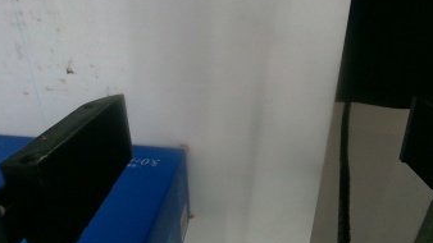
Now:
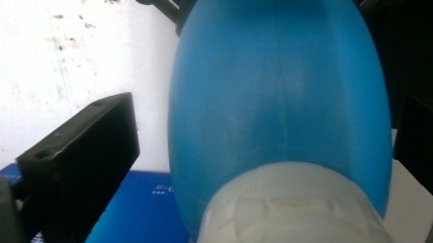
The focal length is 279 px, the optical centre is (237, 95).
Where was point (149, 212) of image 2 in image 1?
[115, 185]
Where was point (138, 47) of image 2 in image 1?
out of view
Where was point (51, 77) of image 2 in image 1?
[8, 32]
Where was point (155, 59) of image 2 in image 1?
[126, 12]
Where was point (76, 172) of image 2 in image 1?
on the gripper
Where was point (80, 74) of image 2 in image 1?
[40, 30]
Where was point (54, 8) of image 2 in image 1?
out of view
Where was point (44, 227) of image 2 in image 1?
on the gripper
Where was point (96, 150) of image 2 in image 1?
on the gripper
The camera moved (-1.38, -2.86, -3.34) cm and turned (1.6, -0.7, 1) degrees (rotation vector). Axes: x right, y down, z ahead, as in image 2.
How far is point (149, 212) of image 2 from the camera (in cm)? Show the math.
Match in image 1: (115, 185)
Lens distortion: small
Corrected for the turn = (115, 185) rotated by (-1.6, 0.7, -1) degrees = (120, 195)
Parallax in x = 120 - 149 = -29 px
Pixels from centre = 120 - 237 = -117 px
Depth = (focal length * move right - pixels from centre * move ahead) / parallax = (279 * (-1.38) - (-117) * (-3.34)) / (-29) = (-385.02 - 390.78) / (-29) = -775.8 / (-29) = 26.8 cm
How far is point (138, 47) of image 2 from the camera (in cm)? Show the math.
Match in image 1: out of view, so can't triangulate
Estimated depth ~ 28.1 cm
